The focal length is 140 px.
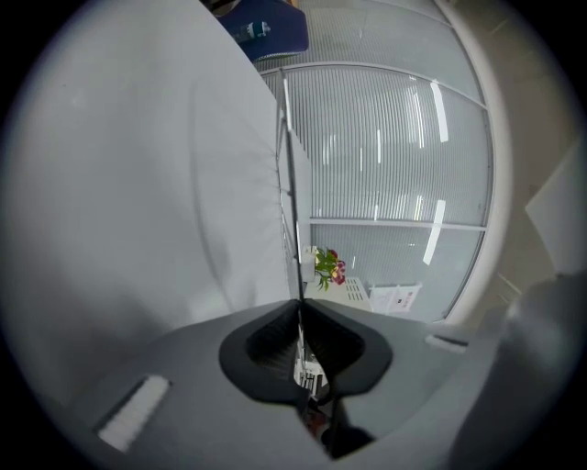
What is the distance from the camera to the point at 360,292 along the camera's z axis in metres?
0.483

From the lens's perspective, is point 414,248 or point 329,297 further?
point 414,248

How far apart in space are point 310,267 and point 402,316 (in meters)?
1.356

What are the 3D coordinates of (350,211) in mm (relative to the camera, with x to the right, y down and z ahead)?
(344, -133, 822)

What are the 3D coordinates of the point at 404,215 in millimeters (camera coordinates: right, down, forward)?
(700, -115, 758)

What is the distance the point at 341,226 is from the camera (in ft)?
2.856

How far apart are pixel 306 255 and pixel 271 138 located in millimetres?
281

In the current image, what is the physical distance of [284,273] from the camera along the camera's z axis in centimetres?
31.5

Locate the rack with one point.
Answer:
[292,212]

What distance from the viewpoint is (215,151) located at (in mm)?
101

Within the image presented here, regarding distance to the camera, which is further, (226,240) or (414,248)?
(414,248)

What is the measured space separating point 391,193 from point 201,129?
37.20 inches

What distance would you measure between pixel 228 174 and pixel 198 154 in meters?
0.039

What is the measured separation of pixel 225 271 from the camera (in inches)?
4.71

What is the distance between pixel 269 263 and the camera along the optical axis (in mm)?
222

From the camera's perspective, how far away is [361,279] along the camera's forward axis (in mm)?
960

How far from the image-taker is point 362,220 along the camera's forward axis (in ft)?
2.675

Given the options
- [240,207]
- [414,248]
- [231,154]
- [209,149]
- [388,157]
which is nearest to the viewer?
[209,149]
